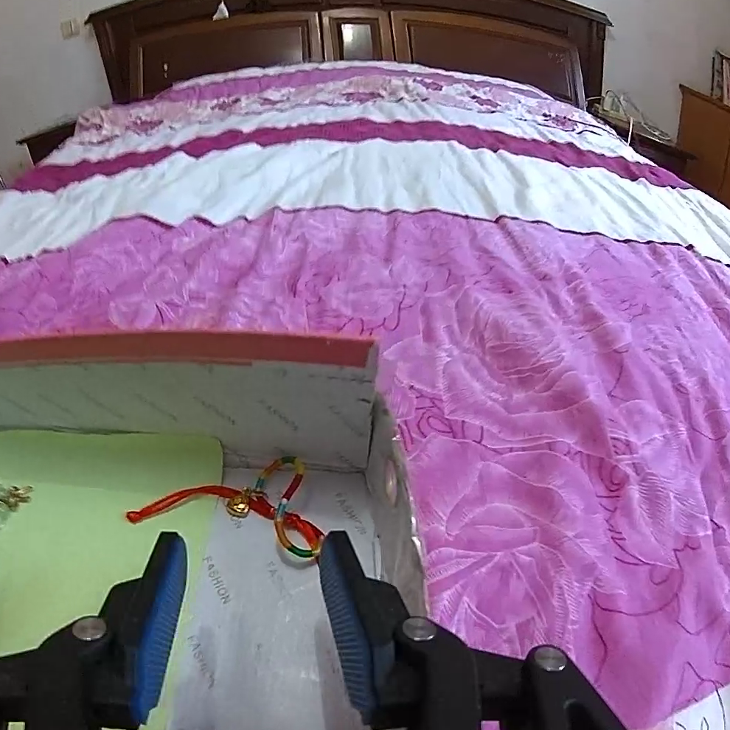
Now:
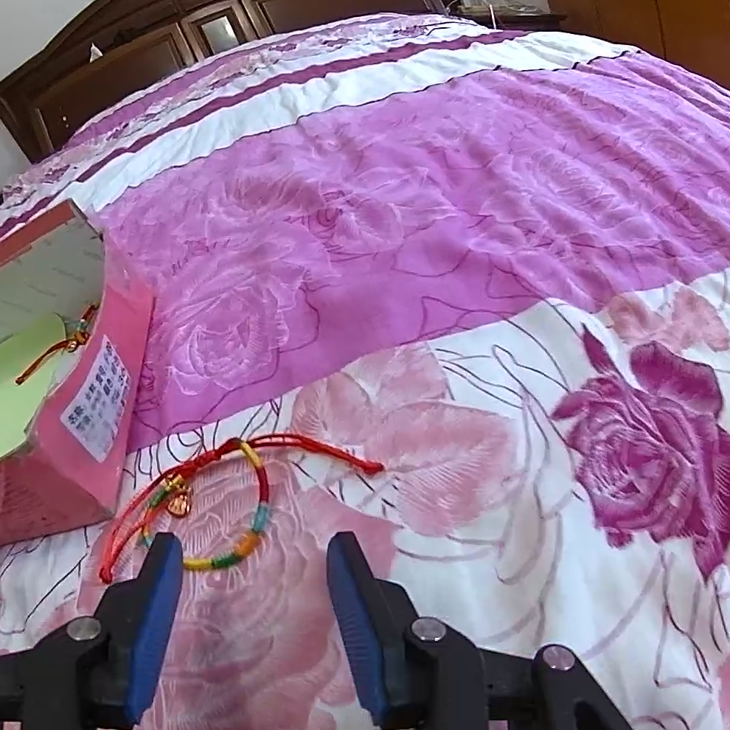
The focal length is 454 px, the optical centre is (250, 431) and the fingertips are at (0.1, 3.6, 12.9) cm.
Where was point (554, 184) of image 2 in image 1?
out of view
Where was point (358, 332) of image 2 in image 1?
[637, 696]
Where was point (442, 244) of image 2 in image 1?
[710, 597]
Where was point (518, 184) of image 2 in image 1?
out of view
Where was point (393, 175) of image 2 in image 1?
[657, 424]
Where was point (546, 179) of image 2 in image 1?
out of view
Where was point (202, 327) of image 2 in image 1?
[472, 605]
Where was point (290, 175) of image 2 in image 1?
[562, 363]
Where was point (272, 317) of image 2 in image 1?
[562, 634]
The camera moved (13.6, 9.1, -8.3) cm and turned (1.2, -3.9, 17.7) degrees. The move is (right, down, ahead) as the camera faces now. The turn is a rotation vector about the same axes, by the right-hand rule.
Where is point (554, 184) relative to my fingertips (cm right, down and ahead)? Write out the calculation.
Same point in image 1: out of view, so can't triangulate
Depth ≈ 19.1 cm
Right of the camera ≈ 17.8 cm
Down from the camera ≈ -14.4 cm
From the fingertips = (right, down, depth) − fingertips = (17.8, -14.4, 19.1) − (0.1, 3.6, 12.9) = (17.7, -18.0, 6.2) cm
Between the fingers? no
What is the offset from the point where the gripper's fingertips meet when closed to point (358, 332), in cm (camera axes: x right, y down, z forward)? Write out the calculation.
Same point in image 1: (637, 696)
Lens distortion: too large to triangulate
Depth ≈ 17.5 cm
Right of the camera ≈ 4.3 cm
Down from the camera ≈ -4.0 cm
From the fingertips = (right, down, depth) − fingertips = (4.3, -4.0, 17.5) − (0.1, 3.6, 12.9) = (4.2, -7.6, 4.6) cm
Between the fingers? no
